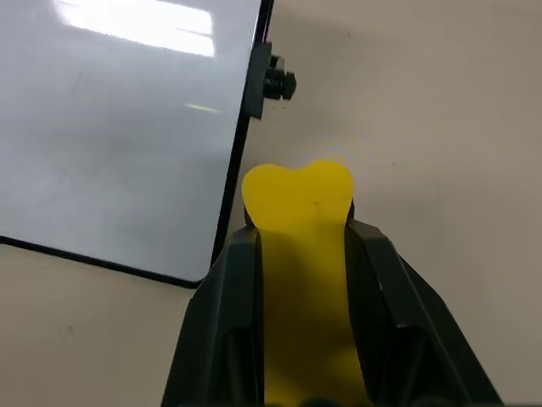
What depth would a depth sensor at the camera report for the surface at [302, 213], in meters? No need to be exact.
Answer:
~0.09 m
Work out how far the surface at [306, 214] is from the surface at [289, 337]. (Unit: meters) No need to be exact.
Answer:
~0.03 m
At what distance from the camera does the surface at [312, 239] appear, in meters? No need to be exact.
Answer:
~0.09 m
Is the surface at [244, 194] at less than 0.073 m from the camera? Reply YES or NO.
Answer:
NO
what depth is the surface at [306, 214] at
(Unit: meters) No need to be exact.
Answer:
~0.09 m
I want to know how far the surface at [289, 337] is from the camera. (Unit: meters) No need to be exact.
Answer:
~0.09 m
